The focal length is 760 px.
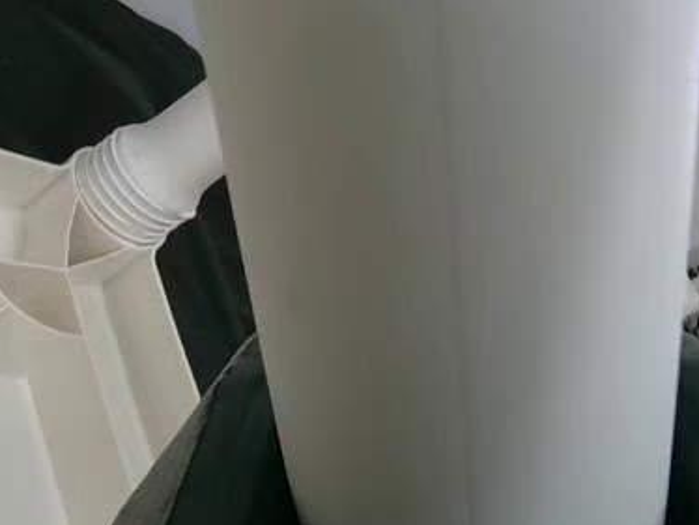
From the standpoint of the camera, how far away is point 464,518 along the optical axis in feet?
0.181

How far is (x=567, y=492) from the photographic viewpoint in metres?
0.054

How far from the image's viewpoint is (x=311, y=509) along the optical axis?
63 millimetres

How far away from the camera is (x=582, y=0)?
0.167 feet

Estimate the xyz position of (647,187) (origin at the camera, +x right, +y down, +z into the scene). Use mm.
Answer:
(21, -5, 53)

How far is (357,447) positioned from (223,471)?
0.013 meters

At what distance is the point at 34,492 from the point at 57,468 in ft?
0.046

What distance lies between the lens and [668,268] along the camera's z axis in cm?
5.5

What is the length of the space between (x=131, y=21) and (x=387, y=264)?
606mm

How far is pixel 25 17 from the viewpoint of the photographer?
1.761 feet

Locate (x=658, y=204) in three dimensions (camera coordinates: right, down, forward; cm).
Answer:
(2.2, -0.4, 5.4)

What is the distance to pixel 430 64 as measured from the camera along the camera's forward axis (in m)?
0.052

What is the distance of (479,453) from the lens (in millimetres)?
54

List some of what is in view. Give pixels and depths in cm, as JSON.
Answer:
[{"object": "shaft", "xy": [464, 223], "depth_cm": 5.2}]

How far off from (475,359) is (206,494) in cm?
2.5
